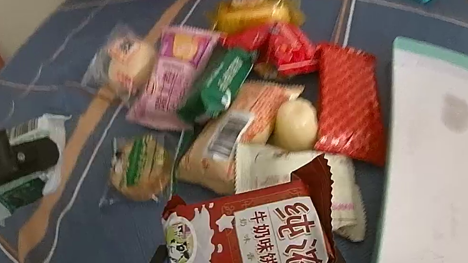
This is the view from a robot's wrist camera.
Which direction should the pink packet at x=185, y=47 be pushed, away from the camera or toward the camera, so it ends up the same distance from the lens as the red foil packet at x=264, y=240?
toward the camera
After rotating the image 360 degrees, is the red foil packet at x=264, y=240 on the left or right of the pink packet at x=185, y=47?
right
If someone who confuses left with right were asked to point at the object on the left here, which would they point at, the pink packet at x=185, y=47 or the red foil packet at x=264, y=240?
the red foil packet
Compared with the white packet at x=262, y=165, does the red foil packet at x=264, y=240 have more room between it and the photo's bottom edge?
no
